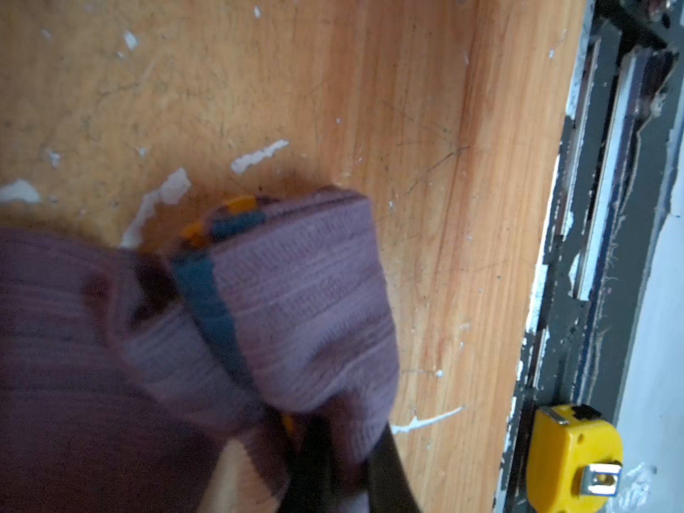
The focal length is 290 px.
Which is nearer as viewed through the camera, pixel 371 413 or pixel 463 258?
pixel 371 413

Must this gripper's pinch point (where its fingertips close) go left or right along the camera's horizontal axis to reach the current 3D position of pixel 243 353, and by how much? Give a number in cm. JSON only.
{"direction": "left", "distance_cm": 2.2}

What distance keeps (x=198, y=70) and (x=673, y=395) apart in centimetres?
41.5

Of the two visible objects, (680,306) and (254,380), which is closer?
(254,380)

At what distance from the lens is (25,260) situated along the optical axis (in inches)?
2.75

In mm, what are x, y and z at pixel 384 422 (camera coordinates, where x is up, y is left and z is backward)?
(-40, -11, -76)

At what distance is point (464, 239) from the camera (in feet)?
0.424

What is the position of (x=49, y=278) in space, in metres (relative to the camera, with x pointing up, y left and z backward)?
(-0.005, 0.072, -0.072)

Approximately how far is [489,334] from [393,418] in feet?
0.204

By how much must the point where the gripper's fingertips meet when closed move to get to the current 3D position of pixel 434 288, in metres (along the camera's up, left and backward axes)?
(0.035, -0.040, -0.031)

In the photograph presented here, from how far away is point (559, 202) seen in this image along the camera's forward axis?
0.158 metres

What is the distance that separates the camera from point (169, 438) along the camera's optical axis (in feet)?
0.288

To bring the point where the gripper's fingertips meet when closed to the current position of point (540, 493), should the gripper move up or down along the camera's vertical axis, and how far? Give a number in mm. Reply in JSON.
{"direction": "down", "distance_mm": 82}

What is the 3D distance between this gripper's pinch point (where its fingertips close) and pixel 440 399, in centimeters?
6.5

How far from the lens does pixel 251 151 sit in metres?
0.089

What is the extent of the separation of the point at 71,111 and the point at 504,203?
0.159 meters

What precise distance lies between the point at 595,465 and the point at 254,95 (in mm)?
244

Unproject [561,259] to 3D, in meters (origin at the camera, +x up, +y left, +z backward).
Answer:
(-0.001, -0.128, -0.167)

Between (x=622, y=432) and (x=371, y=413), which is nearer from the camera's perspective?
(x=371, y=413)

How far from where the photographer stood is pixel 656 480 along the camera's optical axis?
0.270 m

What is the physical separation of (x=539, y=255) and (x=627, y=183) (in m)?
0.086

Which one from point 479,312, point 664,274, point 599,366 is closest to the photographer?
point 479,312

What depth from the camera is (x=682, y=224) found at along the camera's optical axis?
21.7 cm

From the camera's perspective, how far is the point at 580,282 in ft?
0.579

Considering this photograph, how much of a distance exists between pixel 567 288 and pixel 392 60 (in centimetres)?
16.1

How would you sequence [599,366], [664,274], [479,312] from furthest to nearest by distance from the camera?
1. [664,274]
2. [599,366]
3. [479,312]

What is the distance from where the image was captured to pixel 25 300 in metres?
0.071
